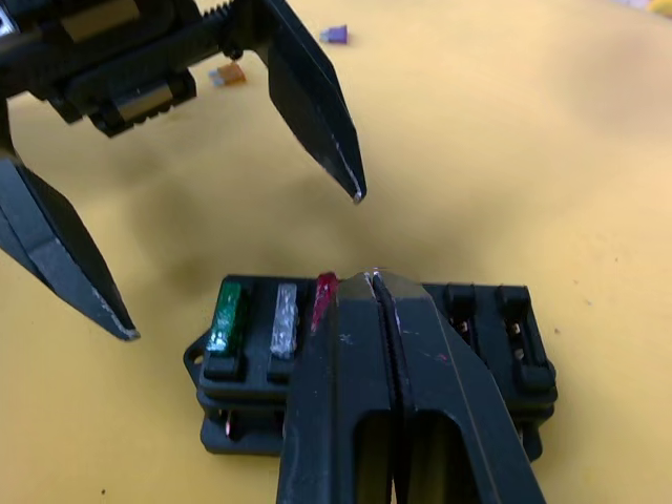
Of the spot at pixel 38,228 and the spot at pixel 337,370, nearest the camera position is the spot at pixel 337,370.
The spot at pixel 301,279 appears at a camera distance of 0.125 metres.
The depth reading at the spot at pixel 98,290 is 0.098 metres.
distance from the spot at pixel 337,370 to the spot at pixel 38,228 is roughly 0.082 metres
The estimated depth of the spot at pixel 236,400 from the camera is 0.108 metres.
